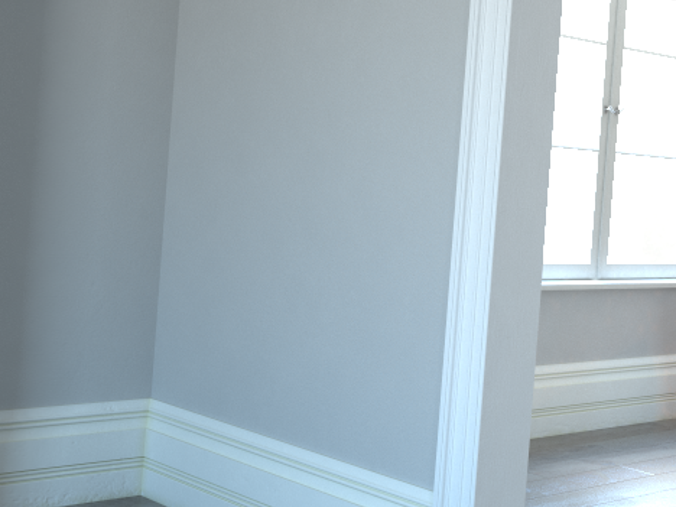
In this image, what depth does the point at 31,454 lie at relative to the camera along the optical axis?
454 cm

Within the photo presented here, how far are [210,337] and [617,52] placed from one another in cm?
312

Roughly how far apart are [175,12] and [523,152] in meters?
1.72

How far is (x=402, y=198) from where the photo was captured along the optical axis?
3.91 metres

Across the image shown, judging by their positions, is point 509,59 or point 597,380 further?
point 597,380

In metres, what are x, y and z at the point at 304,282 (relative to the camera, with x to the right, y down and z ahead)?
(-0.11, 0.09, 4.25)

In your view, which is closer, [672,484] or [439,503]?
[439,503]

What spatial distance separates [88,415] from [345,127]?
1483mm

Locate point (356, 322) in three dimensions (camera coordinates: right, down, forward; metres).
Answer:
(0.06, 0.22, 4.06)

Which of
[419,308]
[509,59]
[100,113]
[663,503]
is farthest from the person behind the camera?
[663,503]

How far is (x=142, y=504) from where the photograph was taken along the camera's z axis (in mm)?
4740

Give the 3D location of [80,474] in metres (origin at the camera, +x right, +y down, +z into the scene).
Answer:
(-0.93, 0.79, 4.70)

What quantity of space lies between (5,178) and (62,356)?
2.23 feet

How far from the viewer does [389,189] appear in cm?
395

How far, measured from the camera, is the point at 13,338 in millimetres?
4497

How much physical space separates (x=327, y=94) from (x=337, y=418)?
1044mm

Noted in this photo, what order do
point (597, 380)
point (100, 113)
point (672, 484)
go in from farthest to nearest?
point (597, 380), point (672, 484), point (100, 113)

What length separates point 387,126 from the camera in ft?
13.0

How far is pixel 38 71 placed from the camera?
4445mm

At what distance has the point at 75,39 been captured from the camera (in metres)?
4.53

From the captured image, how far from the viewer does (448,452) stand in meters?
3.72

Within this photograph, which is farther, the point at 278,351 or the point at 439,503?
the point at 278,351

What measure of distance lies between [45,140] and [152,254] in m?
0.62
